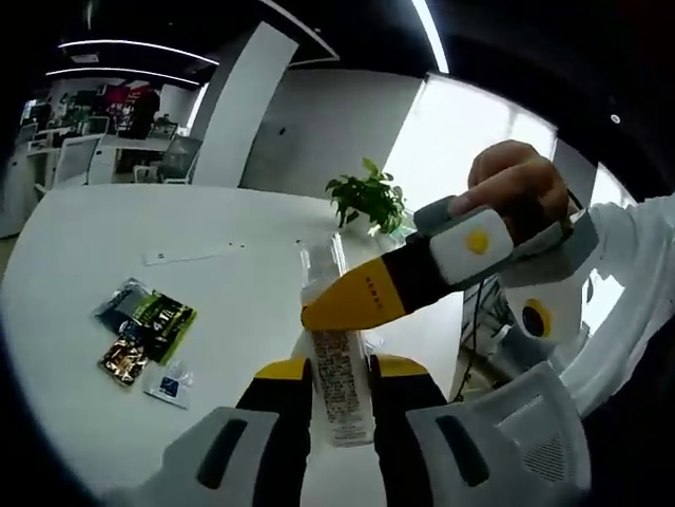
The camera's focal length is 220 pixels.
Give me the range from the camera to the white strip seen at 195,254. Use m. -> Around 0.423 m.
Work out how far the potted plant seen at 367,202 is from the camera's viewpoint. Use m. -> 0.965 m or so.
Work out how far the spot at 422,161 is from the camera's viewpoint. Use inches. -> Estimated at 88.9 in.
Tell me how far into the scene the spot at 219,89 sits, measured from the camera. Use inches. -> That's 73.4 in.
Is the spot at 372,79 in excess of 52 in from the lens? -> yes
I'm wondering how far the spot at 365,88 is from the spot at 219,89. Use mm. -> Somewhere around 1897 mm.
